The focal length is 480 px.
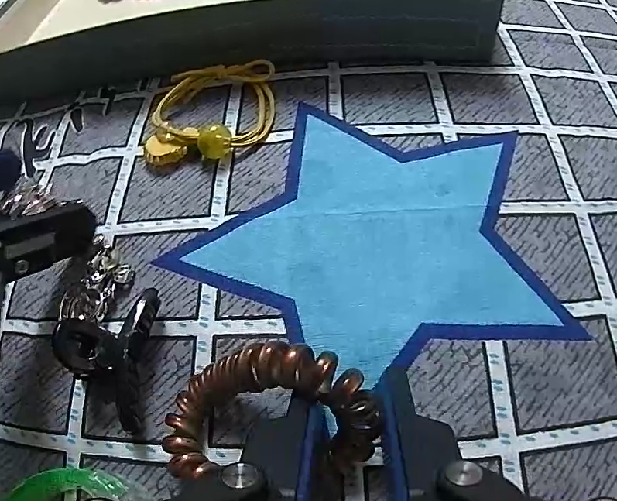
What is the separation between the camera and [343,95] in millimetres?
192

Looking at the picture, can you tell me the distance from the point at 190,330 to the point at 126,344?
0.022 m

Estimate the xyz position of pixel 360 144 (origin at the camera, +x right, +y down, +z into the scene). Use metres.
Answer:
(0.019, -0.040, 0.176)

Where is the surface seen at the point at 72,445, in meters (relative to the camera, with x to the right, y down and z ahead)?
(-0.075, 0.060, 0.127)

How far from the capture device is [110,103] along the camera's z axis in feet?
0.689

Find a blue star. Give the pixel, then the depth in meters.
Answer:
(382, 247), 0.151 meters

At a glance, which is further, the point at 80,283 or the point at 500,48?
the point at 500,48

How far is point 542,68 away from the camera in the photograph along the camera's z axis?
193 millimetres

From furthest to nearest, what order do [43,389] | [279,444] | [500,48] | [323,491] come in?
[500,48] → [43,389] → [323,491] → [279,444]

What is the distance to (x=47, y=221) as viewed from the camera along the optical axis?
0.454 feet

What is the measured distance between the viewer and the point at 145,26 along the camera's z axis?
0.187 metres

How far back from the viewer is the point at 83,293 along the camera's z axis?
0.152 meters

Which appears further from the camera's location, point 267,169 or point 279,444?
point 267,169

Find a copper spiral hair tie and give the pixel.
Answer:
(219, 394)

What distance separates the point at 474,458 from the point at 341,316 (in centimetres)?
5.7

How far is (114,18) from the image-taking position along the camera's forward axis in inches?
9.96

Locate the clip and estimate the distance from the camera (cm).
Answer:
(26, 200), 18.0 cm

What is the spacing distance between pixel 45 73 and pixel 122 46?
5.1 cm

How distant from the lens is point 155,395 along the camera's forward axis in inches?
5.26

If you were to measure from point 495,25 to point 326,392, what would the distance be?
0.167m

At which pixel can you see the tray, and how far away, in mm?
(235, 33), 191 mm
